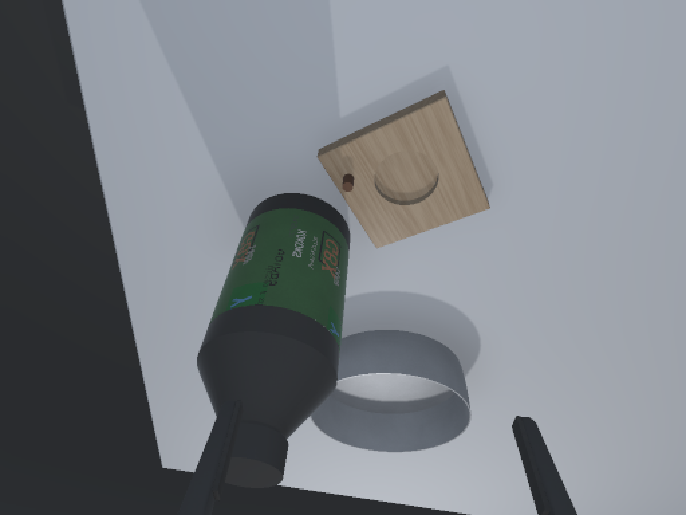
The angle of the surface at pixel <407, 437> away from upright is 1°.
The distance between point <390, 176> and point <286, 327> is 103 mm.
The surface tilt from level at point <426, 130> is 0°.
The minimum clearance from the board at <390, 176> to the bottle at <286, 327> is 10 mm.
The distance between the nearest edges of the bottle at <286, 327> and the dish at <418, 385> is 68 mm.
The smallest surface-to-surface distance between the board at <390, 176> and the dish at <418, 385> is 88 mm.
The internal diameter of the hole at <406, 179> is 34 mm.
